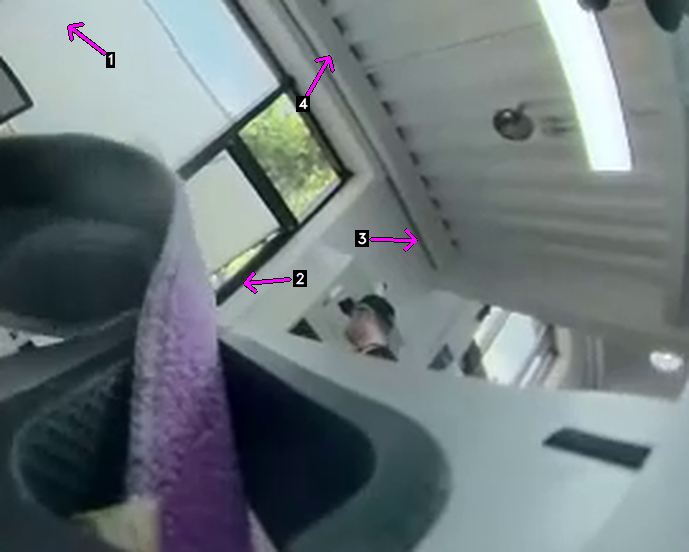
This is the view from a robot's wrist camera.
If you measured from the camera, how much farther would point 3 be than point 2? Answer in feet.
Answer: 2.6 feet behind.
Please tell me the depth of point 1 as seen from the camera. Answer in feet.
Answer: Looks like 5.2 feet.
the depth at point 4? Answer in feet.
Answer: It's 8.1 feet away.
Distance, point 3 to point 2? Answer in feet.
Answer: About 5.3 feet apart.
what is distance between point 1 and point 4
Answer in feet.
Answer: About 6.0 feet, straight-line.
